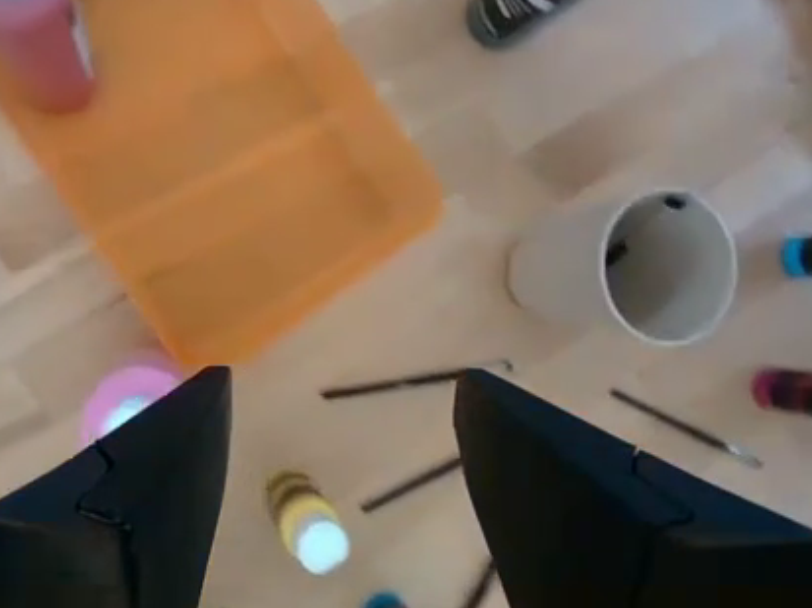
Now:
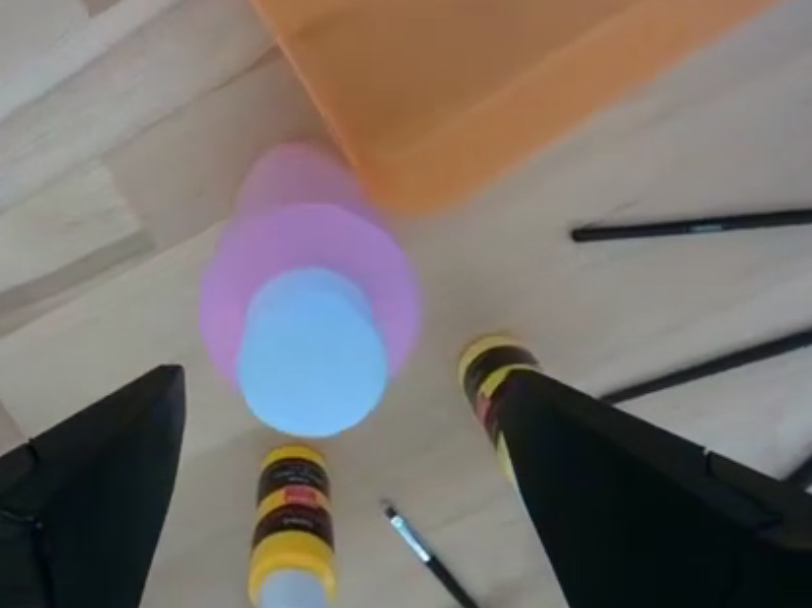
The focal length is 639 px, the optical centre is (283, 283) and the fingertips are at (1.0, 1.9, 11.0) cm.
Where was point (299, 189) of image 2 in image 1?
[146, 372]
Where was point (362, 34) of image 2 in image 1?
[179, 281]
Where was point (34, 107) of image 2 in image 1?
out of view
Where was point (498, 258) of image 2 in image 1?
[281, 415]
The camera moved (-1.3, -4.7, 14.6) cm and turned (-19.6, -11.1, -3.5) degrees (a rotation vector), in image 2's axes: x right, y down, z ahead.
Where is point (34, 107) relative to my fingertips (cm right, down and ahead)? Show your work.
Match in image 1: out of view, so can't triangulate
Depth by eye ≈ 25.8 cm
Right of the camera = (x − centre x) × depth ÷ focal length = (34 − 283) × 25.8 ÷ 639 = -10.1 cm
Down from the camera = (y − centre y) × depth ÷ focal length = (107 − 283) × 25.8 ÷ 639 = -7.1 cm
From the fingertips = (right, down, depth) − fingertips = (-10.1, -7.1, 25.8) − (1.0, 1.9, 11.0) = (-11.1, -9.0, 14.8) cm
Between the fingers? no
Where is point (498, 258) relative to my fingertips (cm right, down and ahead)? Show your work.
Match in image 1: (281, 415)
Lens distortion: small
Without the rotation = (281, 415) rotated by (19.6, 11.1, 3.5) degrees = (405, 197)
Parallax in x = 405 − 498 = -93 px
Pixels from centre = 405 − 283 = 122 px
Depth = (focal length × move right − pixels from centre × move ahead) ÷ parallax = (639 × (-1.3) − 122 × 14.6) ÷ (-93) = (-830.7 − 1781.2) ÷ (-93) = -2611.9 ÷ (-93) = 28.1 cm
Right of the camera = (x − centre x) × depth ÷ focal length = (498 − 283) × 28.1 ÷ 639 = 9.5 cm
Down from the camera = (y − centre y) × depth ÷ focal length = (258 − 283) × 28.1 ÷ 639 = -1.1 cm
From the fingertips = (right, down, depth) − fingertips = (9.5, -1.1, 28.1) − (1.0, 1.9, 11.0) = (8.5, -3.0, 17.1) cm
Between the fingers? no
